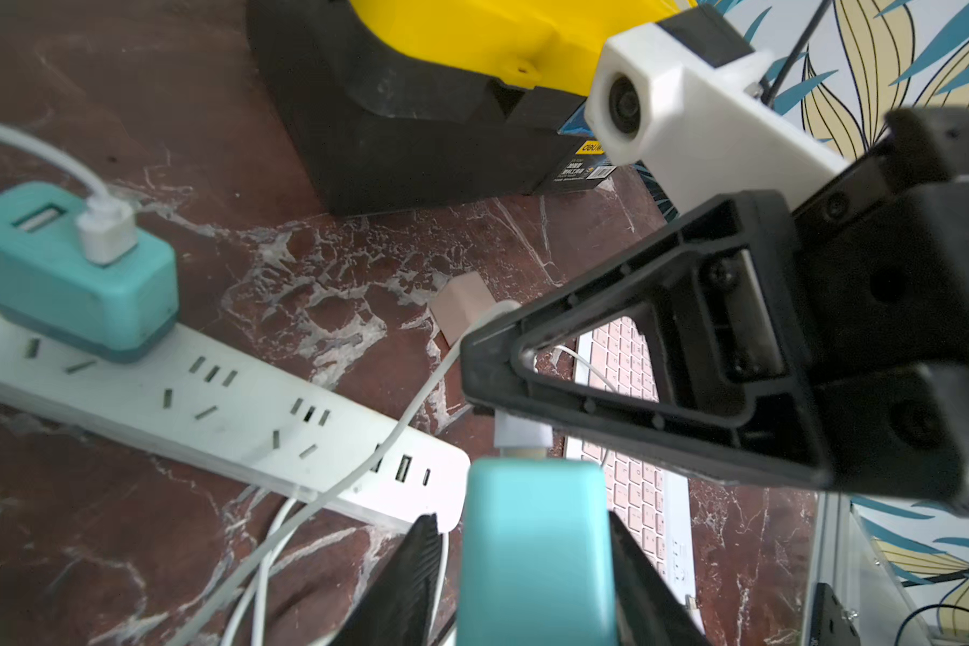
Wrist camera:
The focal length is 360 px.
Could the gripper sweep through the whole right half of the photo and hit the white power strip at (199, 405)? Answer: no
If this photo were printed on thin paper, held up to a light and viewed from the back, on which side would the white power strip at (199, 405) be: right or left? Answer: right
